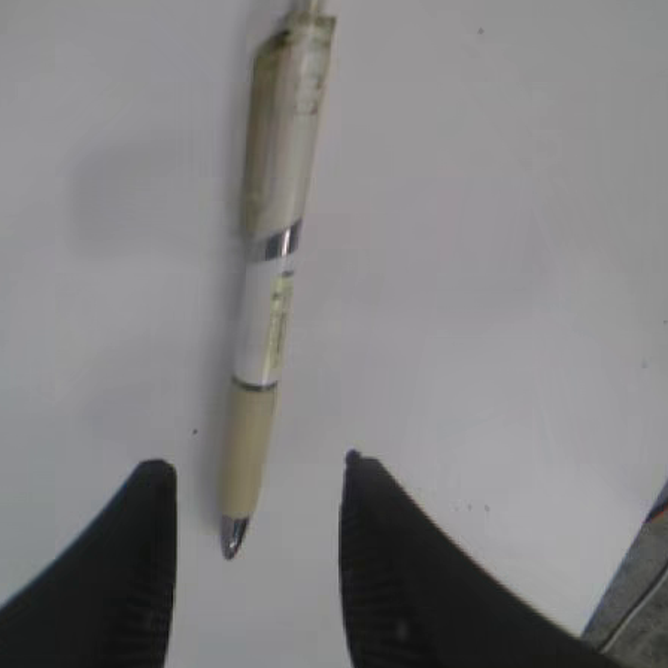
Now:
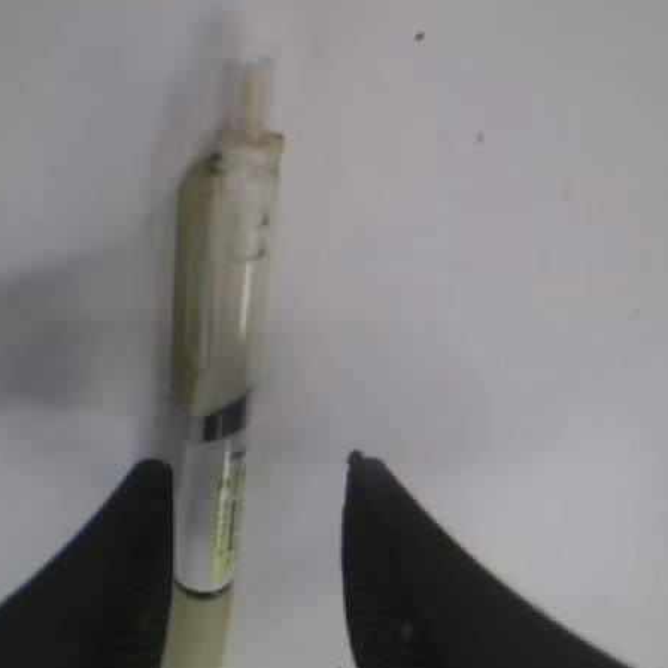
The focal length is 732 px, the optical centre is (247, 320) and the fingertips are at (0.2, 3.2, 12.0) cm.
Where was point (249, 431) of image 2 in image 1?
[297, 257]
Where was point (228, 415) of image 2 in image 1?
[283, 237]
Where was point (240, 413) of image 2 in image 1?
[292, 238]
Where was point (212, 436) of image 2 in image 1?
[270, 254]
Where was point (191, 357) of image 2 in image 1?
[255, 198]
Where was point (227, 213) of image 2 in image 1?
[291, 76]
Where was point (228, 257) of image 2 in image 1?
[290, 111]
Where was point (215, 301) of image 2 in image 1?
[278, 147]
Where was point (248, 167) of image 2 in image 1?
[308, 40]
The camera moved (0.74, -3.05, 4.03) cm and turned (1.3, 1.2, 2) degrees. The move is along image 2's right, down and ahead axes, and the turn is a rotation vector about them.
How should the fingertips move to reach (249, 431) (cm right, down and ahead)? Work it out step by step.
Same point in image 1: (297, 257)
Lens distortion: small
Corrected for the turn = (297, 257) rotated by (-1.3, -1.2, -2) degrees = (280, 272)
Shift in y = 272 - 431 = -159 px
Pixels from centre = 272 - 320 = -48 px
Depth = (focal length × move down - pixels from centre × move ahead) / shift = (732 × (-3.05) - (-48) × 4.03) / (-159) = (-2232.6 - (-193.44)) / (-159) = -2039.16 / (-159) = 12.8 cm
Right of the camera = (x - centre x) × depth / focal length = (249 - 247) × 12.8 / 732 = 0.0 cm
Down from the camera = (y - centre y) × depth / focal length = (431 - 320) × 12.8 / 732 = 1.9 cm
From the fingertips = (right, down, depth) - fingertips = (0.0, 1.9, 12.8) - (0.2, 3.2, 12.0) = (-0.2, -1.3, 0.8) cm
Would the fingertips close on that exact spot? maybe
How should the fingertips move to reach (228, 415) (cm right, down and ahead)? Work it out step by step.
Same point in image 1: (283, 237)
Lens distortion: small
Corrected for the turn = (283, 237) rotated by (-1.3, -1.2, -2) degrees = (265, 253)
Shift in y = 253 - 415 = -162 px
Pixels from centre = 253 - 320 = -67 px
Depth = (focal length × move down - pixels from centre × move ahead) / shift = (732 × (-3.05) - (-67) × 4.03) / (-162) = (-2232.6 - (-270.01)) / (-162) = -1962.59 / (-162) = 12.1 cm
Right of the camera = (x - centre x) × depth / focal length = (228 - 247) × 12.1 / 732 = -0.3 cm
Down from the camera = (y - centre y) × depth / focal length = (415 - 320) × 12.1 / 732 = 1.6 cm
From the fingertips = (right, down, depth) - fingertips = (-0.3, 1.6, 12.1) - (0.2, 3.2, 12.0) = (-0.5, -1.6, 0.1) cm
Would the fingertips close on that exact spot? maybe
